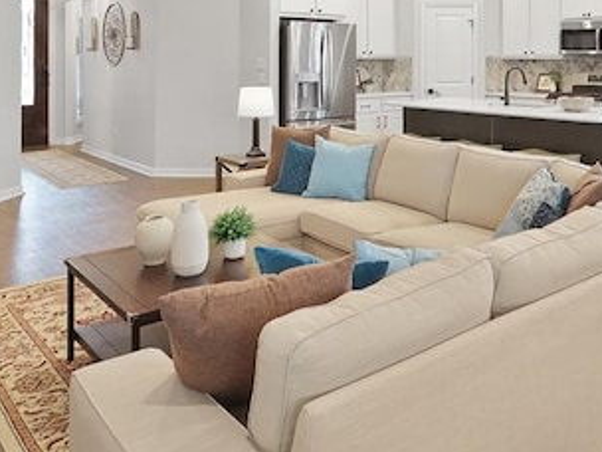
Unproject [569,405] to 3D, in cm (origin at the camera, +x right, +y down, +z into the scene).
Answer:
(80, 53, 224)

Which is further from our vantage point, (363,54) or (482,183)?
(363,54)

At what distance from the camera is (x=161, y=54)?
30.1 ft

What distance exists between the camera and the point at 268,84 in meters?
8.51

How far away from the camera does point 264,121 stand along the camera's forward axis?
8823 mm

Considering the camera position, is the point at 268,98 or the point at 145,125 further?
the point at 145,125

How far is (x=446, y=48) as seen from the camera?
9168 millimetres

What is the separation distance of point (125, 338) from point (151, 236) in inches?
17.5

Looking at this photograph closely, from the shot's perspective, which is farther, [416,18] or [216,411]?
[416,18]

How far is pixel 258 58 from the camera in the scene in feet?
28.3

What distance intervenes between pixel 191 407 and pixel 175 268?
5.25ft

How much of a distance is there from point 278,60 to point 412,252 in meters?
6.45

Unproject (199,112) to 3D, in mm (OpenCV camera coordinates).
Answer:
(-1105, -1262, 9198)

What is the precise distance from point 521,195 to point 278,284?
1962 millimetres

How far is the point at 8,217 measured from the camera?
23.7ft

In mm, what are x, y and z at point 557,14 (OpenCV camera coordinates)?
(2848, -2351, 8595)

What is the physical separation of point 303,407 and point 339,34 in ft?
24.8

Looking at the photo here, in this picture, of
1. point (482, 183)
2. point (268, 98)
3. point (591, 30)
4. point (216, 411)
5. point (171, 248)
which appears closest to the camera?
point (216, 411)

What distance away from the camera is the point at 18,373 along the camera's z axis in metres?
3.61

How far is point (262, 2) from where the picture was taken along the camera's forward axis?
844 centimetres

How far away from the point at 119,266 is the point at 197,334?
6.06ft

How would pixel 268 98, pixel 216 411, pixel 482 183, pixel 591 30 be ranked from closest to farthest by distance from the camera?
1. pixel 216 411
2. pixel 482 183
3. pixel 268 98
4. pixel 591 30

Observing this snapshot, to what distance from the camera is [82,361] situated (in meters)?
3.68
